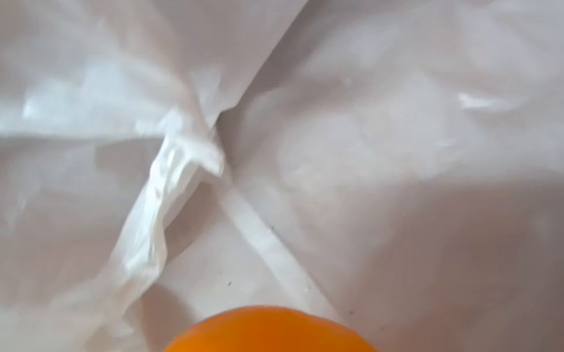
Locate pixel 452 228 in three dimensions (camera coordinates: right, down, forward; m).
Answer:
(0.060, 0.018, 0.141)

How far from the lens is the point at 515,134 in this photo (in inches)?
5.43

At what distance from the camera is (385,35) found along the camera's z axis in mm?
174

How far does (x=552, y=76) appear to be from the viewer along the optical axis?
137mm

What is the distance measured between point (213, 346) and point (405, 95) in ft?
0.40

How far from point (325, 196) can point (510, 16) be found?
8.9cm

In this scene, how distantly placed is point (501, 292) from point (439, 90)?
7.2 cm

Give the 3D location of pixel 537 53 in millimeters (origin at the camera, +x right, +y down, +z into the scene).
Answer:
(85, -37, 141)

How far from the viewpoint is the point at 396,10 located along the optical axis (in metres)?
0.17

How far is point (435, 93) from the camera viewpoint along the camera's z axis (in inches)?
6.16

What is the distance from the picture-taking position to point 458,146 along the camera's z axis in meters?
0.15

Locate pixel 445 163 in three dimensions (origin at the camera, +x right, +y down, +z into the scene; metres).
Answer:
(0.059, -0.004, 0.148)

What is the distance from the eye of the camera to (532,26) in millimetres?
144

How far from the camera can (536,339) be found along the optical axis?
0.12 meters

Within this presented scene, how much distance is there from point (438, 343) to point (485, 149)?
65 millimetres

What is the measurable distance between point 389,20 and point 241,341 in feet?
0.47

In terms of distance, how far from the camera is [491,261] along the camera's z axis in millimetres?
132

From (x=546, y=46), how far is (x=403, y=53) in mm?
48
